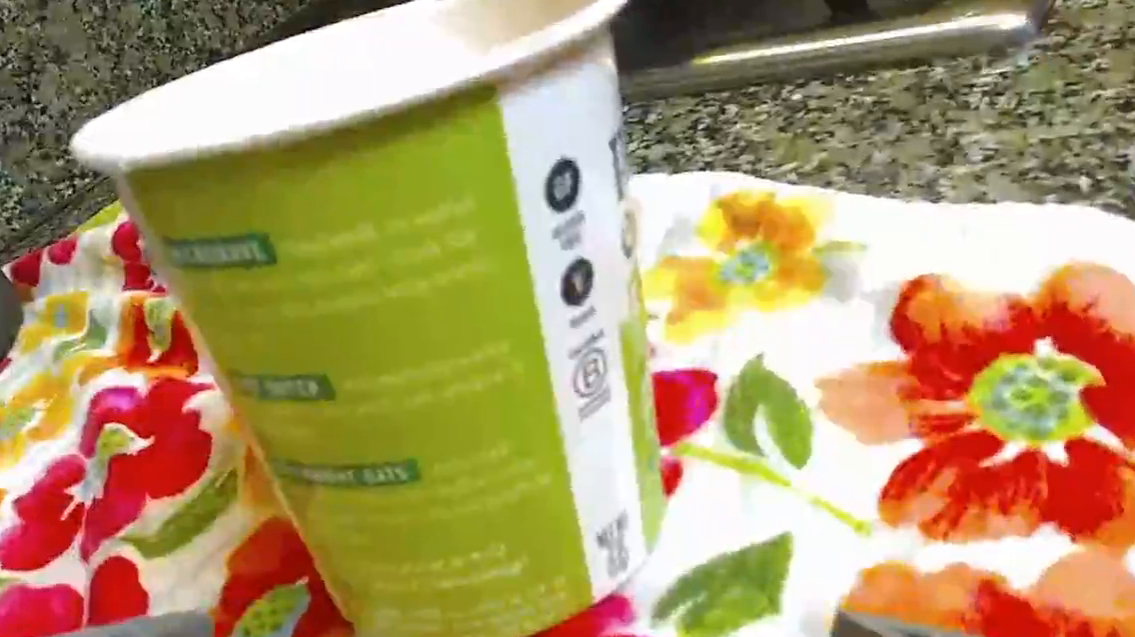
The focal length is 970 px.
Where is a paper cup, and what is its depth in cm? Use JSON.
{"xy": [381, 205], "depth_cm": 11.8}
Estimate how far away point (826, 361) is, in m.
0.196
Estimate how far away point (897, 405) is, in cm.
17.8
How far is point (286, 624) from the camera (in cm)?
19.8
